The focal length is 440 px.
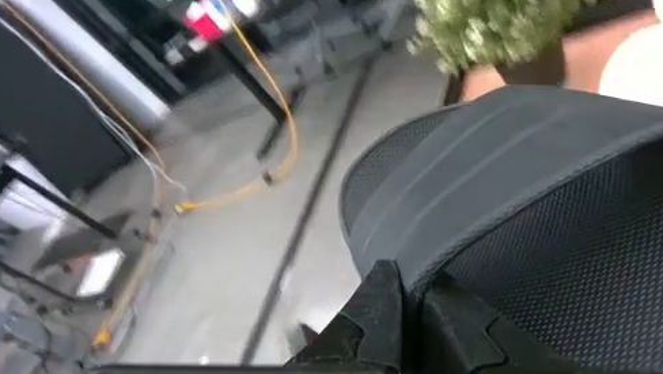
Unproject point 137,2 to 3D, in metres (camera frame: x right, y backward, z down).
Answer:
(-1.782, -4.265, -1.708)

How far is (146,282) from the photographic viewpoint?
284.3 centimetres

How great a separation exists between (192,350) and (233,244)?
61.6 centimetres

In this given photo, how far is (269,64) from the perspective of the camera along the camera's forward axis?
3925 mm

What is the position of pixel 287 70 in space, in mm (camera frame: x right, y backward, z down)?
(-363, -3792, -982)

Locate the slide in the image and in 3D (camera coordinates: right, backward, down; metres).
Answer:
[579,248], at (0.081, -0.136, 0.020)

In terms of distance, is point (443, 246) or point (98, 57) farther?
point (98, 57)

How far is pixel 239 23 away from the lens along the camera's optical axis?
2258 mm

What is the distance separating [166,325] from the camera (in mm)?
2376

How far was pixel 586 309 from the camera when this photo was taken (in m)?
0.127

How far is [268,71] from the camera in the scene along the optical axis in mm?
3928

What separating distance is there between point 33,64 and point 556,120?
15.048ft

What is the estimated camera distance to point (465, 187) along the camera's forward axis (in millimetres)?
111

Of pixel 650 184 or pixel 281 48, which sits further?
pixel 281 48

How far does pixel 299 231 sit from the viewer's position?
7.259ft

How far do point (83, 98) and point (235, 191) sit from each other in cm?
198.5

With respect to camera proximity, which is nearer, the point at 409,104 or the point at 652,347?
the point at 652,347

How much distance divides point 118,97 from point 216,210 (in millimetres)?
2417
